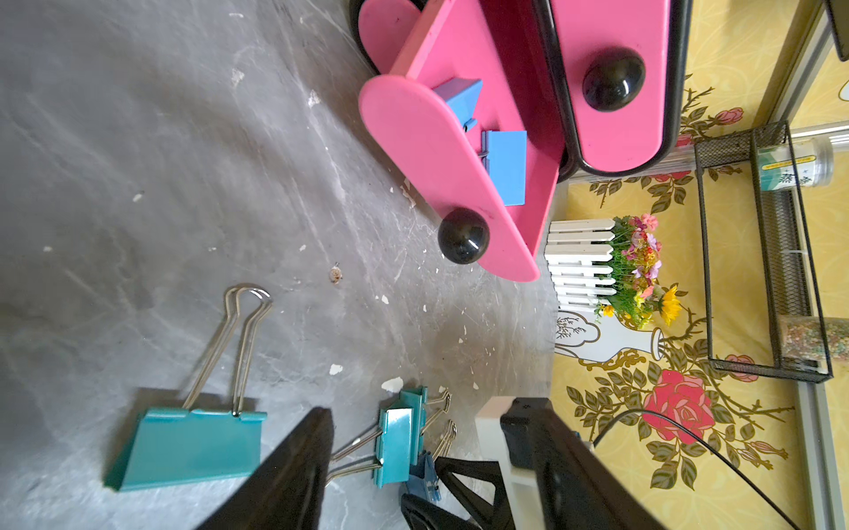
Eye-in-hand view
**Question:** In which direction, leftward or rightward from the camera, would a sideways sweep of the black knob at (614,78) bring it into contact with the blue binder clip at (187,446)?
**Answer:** Leftward.

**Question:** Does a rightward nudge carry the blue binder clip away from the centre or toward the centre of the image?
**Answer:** Toward the centre.

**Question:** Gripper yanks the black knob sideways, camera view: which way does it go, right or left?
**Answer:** Left.

